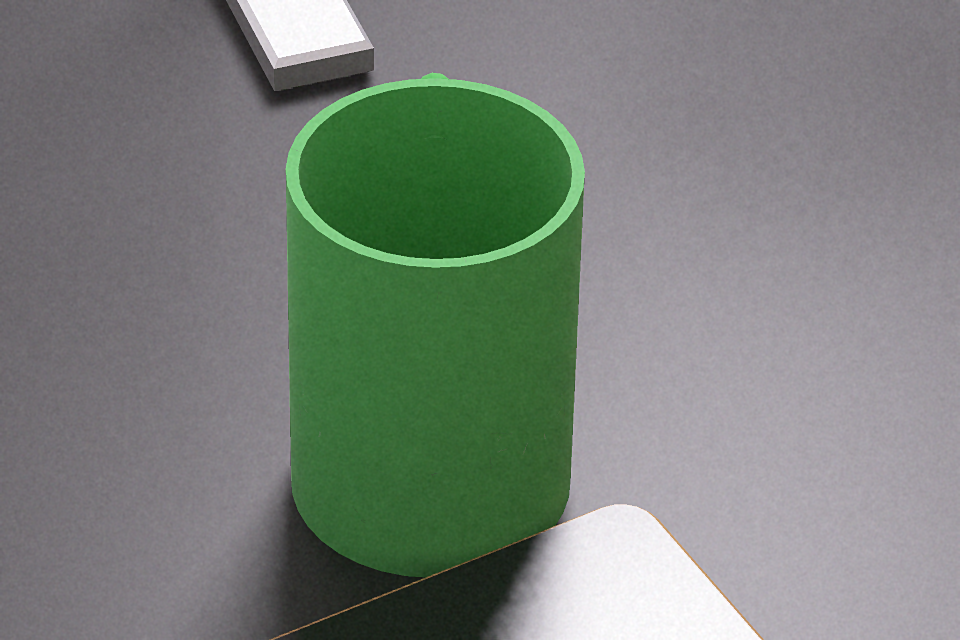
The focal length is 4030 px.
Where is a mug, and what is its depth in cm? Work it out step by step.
Location: (432, 345)
Opposite edges: (435, 73), (435, 573)
Apparent size = 573 - 73 = 500 px
Physical size: about 12.4 cm
Depth = focal length * physical size / apparent size = 4030 * 12.4 / 500 = 99.9 cm
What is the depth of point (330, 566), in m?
1.008
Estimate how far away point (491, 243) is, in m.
1.019
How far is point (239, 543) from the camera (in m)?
1.013
